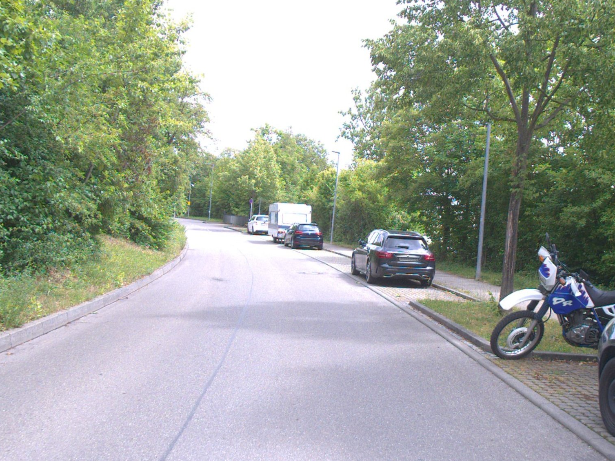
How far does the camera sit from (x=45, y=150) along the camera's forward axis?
1107 centimetres

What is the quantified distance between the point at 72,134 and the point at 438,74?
6022 millimetres

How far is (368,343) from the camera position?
29.2ft

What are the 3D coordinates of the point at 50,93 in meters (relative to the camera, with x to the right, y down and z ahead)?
(-3.61, -1.84, 9.50)

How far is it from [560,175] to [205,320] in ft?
35.6

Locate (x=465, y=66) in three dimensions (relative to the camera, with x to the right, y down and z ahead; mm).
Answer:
(2441, -2425, 10077)

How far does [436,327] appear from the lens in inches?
409

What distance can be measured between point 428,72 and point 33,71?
6.21 meters

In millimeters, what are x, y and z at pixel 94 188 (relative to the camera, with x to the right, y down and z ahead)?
(-4284, -800, 13515)

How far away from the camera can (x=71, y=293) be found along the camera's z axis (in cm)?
1122

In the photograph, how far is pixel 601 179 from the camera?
53.9 ft

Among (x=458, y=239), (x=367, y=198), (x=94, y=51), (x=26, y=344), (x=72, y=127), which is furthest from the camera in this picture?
(x=367, y=198)

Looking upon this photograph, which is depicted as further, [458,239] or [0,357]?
[458,239]

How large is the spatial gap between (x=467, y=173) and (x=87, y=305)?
16967 millimetres

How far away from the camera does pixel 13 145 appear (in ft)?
32.3

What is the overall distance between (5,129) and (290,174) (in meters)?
67.2

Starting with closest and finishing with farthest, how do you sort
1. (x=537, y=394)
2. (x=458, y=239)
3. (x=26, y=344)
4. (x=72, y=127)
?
(x=537, y=394), (x=26, y=344), (x=72, y=127), (x=458, y=239)

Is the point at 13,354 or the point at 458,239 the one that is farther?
the point at 458,239

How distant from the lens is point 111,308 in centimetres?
1225

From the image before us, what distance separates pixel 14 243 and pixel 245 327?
3.67m

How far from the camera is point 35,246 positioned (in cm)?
998

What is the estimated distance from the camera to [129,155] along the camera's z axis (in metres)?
14.2

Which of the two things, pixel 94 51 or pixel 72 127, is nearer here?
pixel 94 51
